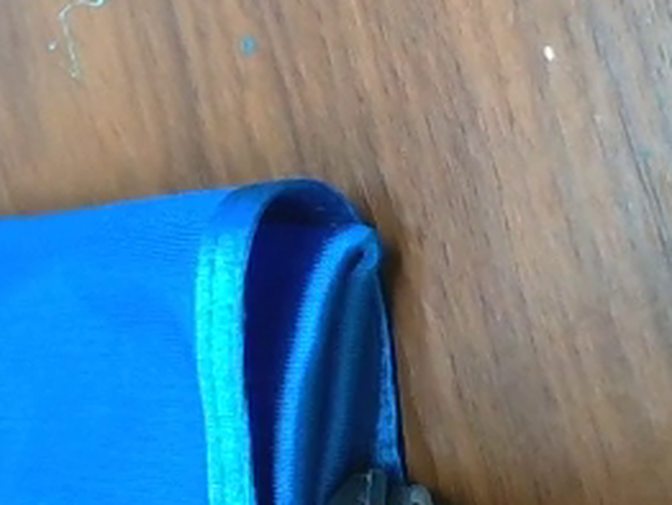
**Question:** which is deeper point 383,488 or point 47,447
A: point 47,447
B: point 383,488
**Answer:** A

**Question:** which is deeper point 32,288 or point 598,434
A: point 598,434
B: point 32,288
**Answer:** B

**Question:** which is deeper point 173,91 or point 475,408
A: point 173,91
B: point 475,408
**Answer:** A

**Question:** Between point 173,91 and point 475,408, what's the distance?
A: 20.4 inches
B: 3.0 inches
C: 10.8 inches
D: 5.7 inches
**Answer:** B

**Question:** So how far away from us is point 168,273 in this picture?
A: 5.8 inches
B: 4.0 inches
C: 2.8 inches
D: 8.4 inches
**Answer:** A

